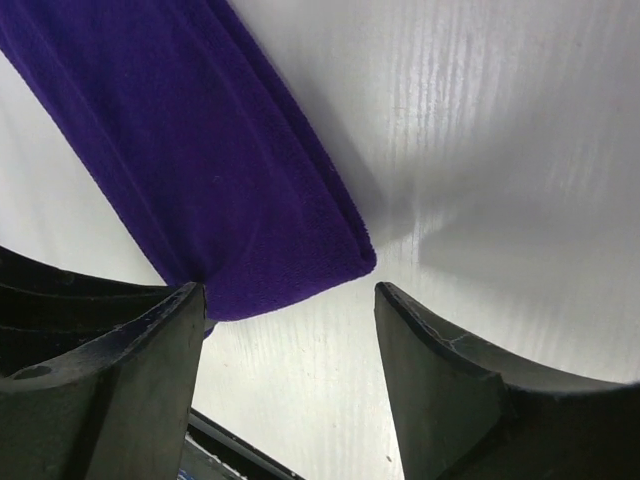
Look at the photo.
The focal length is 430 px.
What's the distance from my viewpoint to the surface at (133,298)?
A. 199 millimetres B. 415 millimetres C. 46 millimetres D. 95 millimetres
A. 199 millimetres
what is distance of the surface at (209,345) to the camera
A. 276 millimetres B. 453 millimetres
A. 276 millimetres
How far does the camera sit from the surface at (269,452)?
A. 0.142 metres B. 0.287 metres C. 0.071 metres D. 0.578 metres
B. 0.287 metres
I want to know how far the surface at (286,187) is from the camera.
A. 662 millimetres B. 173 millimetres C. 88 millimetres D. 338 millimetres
B. 173 millimetres
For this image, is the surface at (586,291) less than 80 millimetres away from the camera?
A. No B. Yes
A. No
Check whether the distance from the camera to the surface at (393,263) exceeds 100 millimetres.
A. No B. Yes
B. Yes
